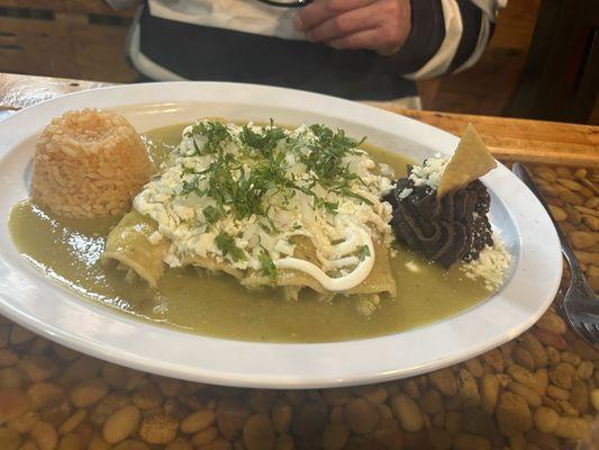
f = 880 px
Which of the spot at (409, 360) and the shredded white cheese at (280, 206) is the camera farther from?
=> the shredded white cheese at (280, 206)
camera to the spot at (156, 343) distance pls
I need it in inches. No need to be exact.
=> 16 in
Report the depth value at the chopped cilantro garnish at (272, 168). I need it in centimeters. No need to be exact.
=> 51 cm
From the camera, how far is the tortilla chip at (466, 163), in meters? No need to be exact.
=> 0.50 m
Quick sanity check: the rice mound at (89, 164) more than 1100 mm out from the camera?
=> no
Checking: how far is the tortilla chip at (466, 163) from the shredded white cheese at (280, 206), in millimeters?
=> 108 mm
